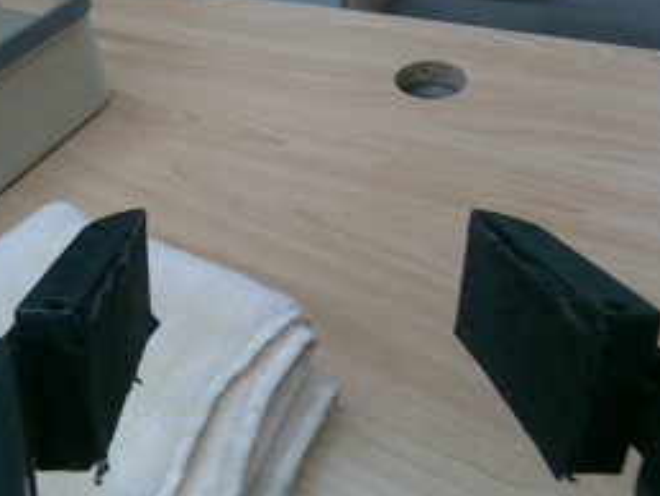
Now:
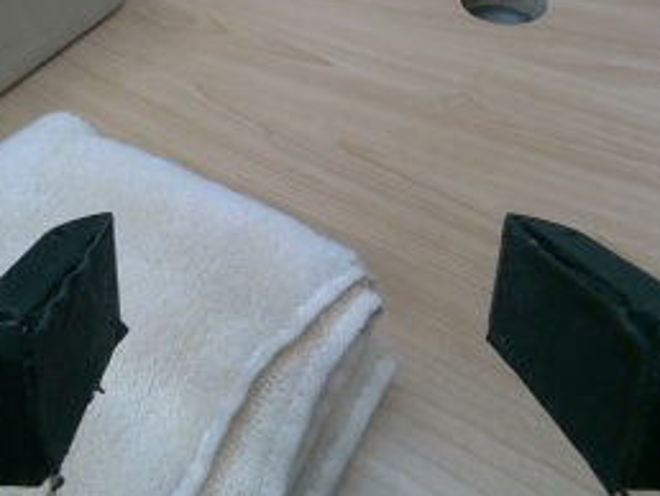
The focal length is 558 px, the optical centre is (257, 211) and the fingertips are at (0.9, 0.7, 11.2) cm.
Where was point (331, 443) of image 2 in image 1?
[282, 453]
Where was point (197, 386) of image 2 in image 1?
[171, 412]
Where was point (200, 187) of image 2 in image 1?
[170, 255]
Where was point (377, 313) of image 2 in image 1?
[312, 345]
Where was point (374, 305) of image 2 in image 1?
[308, 338]
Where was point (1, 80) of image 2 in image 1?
[6, 175]
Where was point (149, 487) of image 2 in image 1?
[136, 492]
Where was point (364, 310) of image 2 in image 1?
[299, 343]
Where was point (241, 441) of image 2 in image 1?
[207, 452]
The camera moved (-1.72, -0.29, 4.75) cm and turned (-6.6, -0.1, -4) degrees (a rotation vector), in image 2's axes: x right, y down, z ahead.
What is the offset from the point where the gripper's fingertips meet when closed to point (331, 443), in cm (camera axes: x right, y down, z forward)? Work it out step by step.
Match in image 1: (282, 453)
Lens distortion: small
Without the rotation = (282, 453) rotated by (6.6, 0.1, 4) degrees = (268, 381)
Shift in x = 268 - 331 = -63 px
Pixels from centre = 268 - 257 = 11 px
Depth = (focal length * move right - pixels from centre * move ahead) / shift = (558 * (-1.72) - 11 * 4.75) / (-63) = (-959.76 - 52.25) / (-63) = -1012.01 / (-63) = 16.1 cm
Right of the camera = (x - centre x) * depth / focal length = (331 - 257) * 16.1 / 558 = 2.1 cm
Down from the camera = (y - centre y) * depth / focal length = (443 - 211) * 16.1 / 558 = 6.7 cm
Offset = (right, down, depth) - fingertips = (2.1, 6.7, 16.1) - (0.9, 0.7, 11.2) = (1.2, 6.0, 4.9) cm
Between the fingers? no
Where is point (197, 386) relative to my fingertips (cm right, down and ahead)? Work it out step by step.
Match in image 1: (171, 412)
Lens distortion: small
Without the rotation = (171, 412) rotated by (6.6, 0.1, 4) degrees = (164, 336)
Shift in y = 336 - 386 = -50 px
Pixels from centre = 336 - 211 = 125 px
Depth = (focal length * move down - pixels from centre * move ahead) / shift = (558 * (-0.29) - 125 * 4.75) / (-50) = (-161.82 - 593.75) / (-50) = -755.57 / (-50) = 15.1 cm
Right of the camera = (x - centre x) * depth / focal length = (197 - 257) * 15.1 / 558 = -1.6 cm
Down from the camera = (y - centre y) * depth / focal length = (386 - 211) * 15.1 / 558 = 4.7 cm
Offset = (right, down, depth) - fingertips = (-1.6, 4.7, 15.1) - (0.9, 0.7, 11.2) = (-2.5, 4.0, 3.9) cm
Between the fingers? no
